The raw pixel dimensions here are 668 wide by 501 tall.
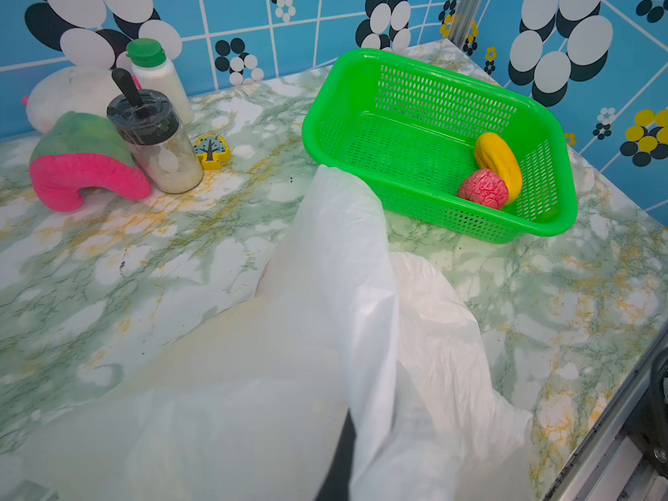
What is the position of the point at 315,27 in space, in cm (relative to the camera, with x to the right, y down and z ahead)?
(-3.5, -42.0, 54.7)

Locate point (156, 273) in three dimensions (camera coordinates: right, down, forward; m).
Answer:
(-0.212, 0.024, 0.369)

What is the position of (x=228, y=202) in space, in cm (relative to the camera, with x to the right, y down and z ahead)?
(-14.9, -6.6, 42.0)

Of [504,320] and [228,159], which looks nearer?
[504,320]

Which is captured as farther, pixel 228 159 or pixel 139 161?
pixel 228 159

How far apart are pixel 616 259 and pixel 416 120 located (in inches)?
16.00

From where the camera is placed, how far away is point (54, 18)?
398mm

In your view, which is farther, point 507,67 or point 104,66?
point 507,67

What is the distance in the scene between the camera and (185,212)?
40.9 cm

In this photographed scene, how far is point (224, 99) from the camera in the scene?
1.693 feet

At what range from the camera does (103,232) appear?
0.389 metres

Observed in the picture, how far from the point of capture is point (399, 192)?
342mm

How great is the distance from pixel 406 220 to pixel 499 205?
5.34 inches

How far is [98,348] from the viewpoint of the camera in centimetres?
33.2

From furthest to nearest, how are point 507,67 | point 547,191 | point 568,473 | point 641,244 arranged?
point 507,67 > point 641,244 > point 547,191 > point 568,473

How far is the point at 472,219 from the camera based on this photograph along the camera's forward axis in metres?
0.360

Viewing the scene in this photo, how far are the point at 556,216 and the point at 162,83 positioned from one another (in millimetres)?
565

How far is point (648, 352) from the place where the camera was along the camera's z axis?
1.148ft

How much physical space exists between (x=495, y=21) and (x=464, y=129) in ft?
1.225

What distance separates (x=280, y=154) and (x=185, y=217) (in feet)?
0.549

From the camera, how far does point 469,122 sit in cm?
47.9

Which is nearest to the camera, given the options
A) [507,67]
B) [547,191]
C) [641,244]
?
[547,191]

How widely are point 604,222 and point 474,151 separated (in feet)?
0.843
